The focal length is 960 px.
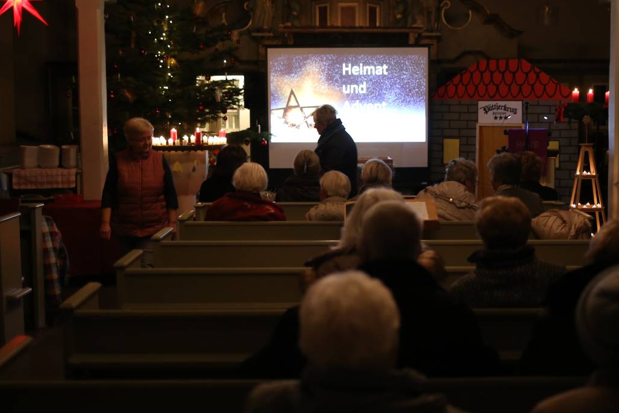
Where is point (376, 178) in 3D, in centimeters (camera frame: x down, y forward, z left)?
(-16, 555, -39)

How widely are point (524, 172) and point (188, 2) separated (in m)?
9.16

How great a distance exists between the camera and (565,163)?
513 inches

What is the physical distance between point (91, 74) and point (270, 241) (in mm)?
4635

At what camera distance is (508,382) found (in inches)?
95.8

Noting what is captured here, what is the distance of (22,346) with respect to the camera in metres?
2.84

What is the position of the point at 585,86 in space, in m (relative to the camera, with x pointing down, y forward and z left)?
(-1.83, 14.36, -4.20)

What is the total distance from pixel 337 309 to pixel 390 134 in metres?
12.4

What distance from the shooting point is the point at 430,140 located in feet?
45.6

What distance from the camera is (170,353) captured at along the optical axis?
146 inches

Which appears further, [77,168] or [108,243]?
[77,168]

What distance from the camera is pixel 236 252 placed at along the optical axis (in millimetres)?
5037

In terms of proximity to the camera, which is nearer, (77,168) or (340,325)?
(340,325)

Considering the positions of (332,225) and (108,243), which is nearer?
(332,225)

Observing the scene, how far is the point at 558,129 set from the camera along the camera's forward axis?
12.9 metres

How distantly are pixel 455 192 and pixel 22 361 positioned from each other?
12.0ft

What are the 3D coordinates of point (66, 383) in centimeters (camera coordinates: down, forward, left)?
(46, 256, 63)

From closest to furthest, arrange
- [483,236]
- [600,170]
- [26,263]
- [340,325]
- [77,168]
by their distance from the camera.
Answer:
[340,325] → [483,236] → [26,263] → [77,168] → [600,170]

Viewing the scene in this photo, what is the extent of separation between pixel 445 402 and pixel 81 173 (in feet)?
26.9

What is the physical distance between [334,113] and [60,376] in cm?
337

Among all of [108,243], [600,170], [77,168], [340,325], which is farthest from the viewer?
[600,170]

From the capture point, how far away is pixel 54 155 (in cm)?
992

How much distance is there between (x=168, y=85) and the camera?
11747mm
